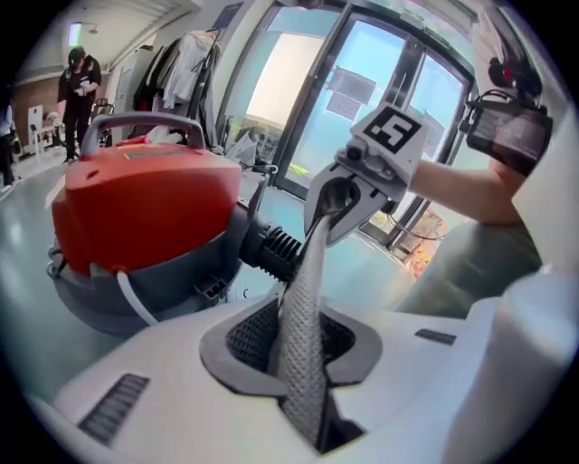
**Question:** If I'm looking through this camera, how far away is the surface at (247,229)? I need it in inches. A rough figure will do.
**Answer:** 5

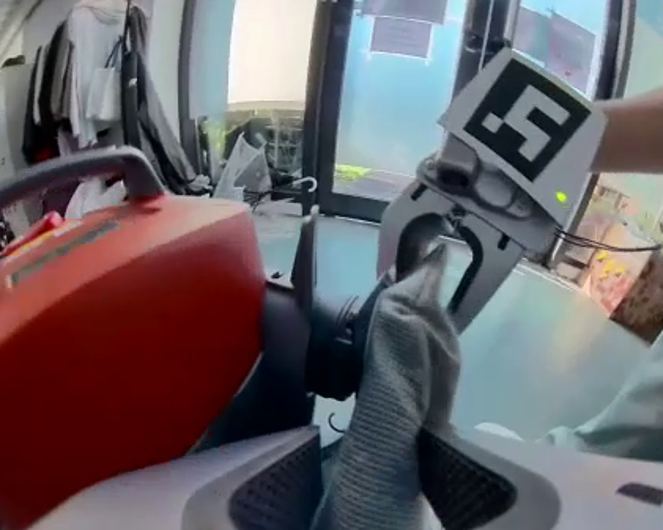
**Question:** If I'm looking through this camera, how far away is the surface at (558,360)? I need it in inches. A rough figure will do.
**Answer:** 23

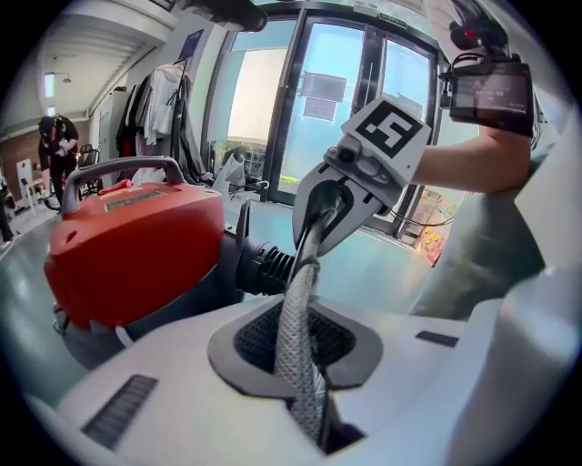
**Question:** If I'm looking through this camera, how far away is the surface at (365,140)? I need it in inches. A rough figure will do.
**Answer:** 5

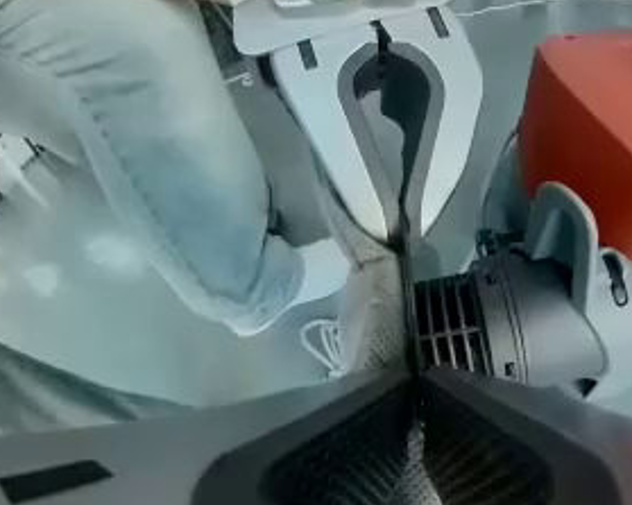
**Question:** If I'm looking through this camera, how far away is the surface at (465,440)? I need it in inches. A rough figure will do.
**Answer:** 3

